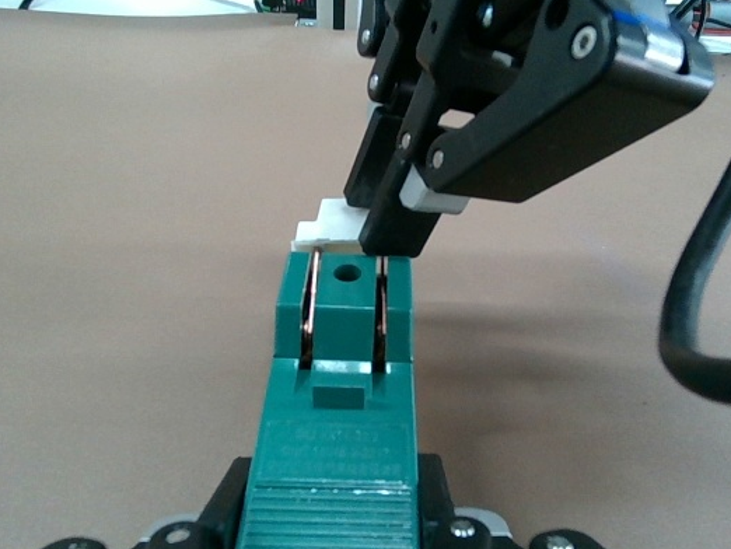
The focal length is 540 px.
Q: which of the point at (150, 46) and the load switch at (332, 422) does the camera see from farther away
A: Probably the point at (150, 46).
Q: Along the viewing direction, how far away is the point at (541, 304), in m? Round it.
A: The camera is 0.23 meters from the point at (541, 304).
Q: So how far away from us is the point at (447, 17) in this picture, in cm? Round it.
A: Around 13 centimeters.
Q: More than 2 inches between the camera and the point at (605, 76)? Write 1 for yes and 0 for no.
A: 1
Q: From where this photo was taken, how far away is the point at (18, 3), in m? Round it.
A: It's 0.54 meters away.
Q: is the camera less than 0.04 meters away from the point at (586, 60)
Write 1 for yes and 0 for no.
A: 0
